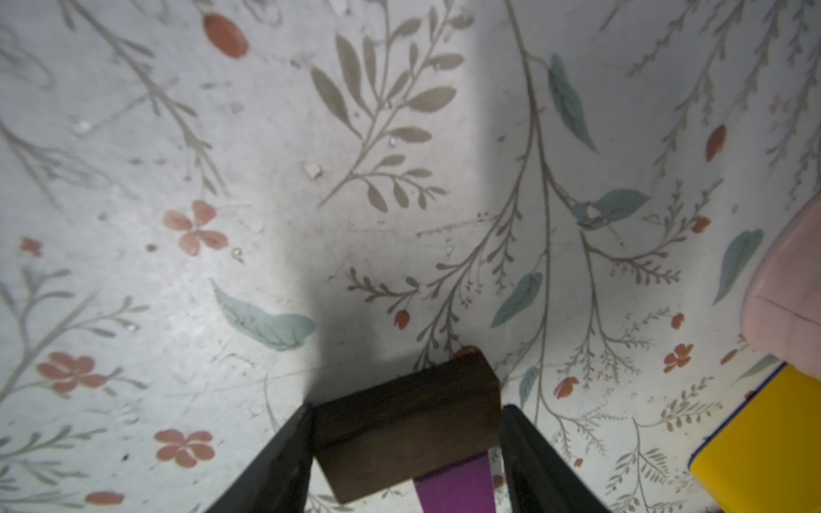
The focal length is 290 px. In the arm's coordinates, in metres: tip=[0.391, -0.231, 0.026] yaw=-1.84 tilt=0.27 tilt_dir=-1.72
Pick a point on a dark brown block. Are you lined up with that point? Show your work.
Dark brown block: at (402, 424)
Spot straight below the gripper: (410, 419)
Offset right in the image ~ -0.004 m
Offset up in the image ~ 0.007 m
Image right, in the arm's axes = (cos(yaw), sin(yaw)) = (cos(-1.84), sin(-1.84)) = (-0.266, -0.964)
Image up, in the arm's axes = (-sin(yaw), cos(yaw)) = (0.964, -0.266)
Move = offset right * image right + offset up * image up = -0.004 * (-0.266, -0.964) + 0.007 * (0.964, -0.266) = (0.008, 0.002) m
Goal = tip + move = (0.391, -0.231) + (0.008, 0.002) = (0.399, -0.229) m
Length of the move = sqrt(0.008**2 + 0.002**2) = 0.008 m
Lined up (within 0.02 m)? 0.008 < 0.02, so yes
